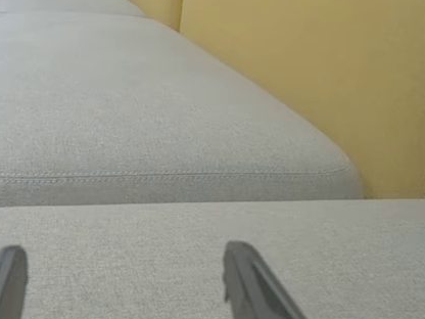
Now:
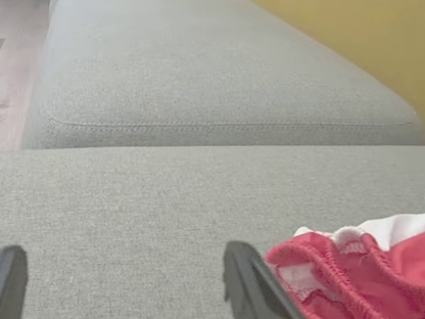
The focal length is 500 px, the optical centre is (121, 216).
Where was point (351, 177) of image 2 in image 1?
[289, 249]
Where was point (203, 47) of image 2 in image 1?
[131, 87]
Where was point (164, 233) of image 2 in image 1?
out of view
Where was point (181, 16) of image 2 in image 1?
[109, 51]
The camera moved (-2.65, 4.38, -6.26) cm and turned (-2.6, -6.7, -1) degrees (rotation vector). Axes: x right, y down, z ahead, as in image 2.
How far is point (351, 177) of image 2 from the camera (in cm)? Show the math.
Match in image 1: (289, 249)
Lens distortion: small
Corrected for the turn = (289, 249) rotated by (2.6, 6.7, 1) degrees = (356, 231)
Parallax in y = 231 − 177 = 54 px
Pixels from centre = 231 − 216 = 15 px
Depth = (focal length × move down − pixels from centre × move ahead) ÷ parallax = (500 × 4.38 − 15 × (-6.26)) ÷ 54 = (2190 − (-93.9)) ÷ 54 = 2283.9 ÷ 54 = 42.3 cm
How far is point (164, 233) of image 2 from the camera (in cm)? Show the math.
Match in image 1: out of view, so can't triangulate
Depth by eye ≈ 33.9 cm
